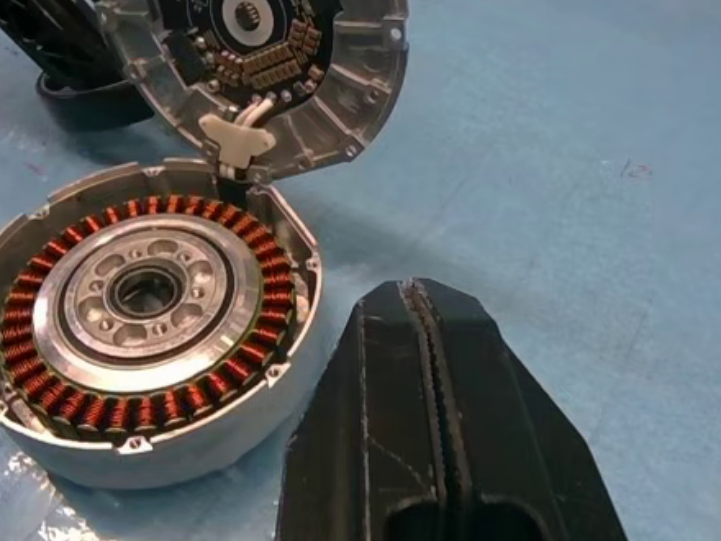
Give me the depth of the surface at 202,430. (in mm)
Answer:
Its depth is about 146mm.
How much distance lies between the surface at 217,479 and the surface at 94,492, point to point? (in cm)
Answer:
Around 3.2cm, point to point.
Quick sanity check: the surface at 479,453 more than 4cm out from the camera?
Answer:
Yes.
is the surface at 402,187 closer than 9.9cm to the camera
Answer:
No.
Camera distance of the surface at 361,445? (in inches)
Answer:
2.6in or so.
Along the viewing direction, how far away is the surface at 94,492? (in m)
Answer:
Its depth is about 0.171m.
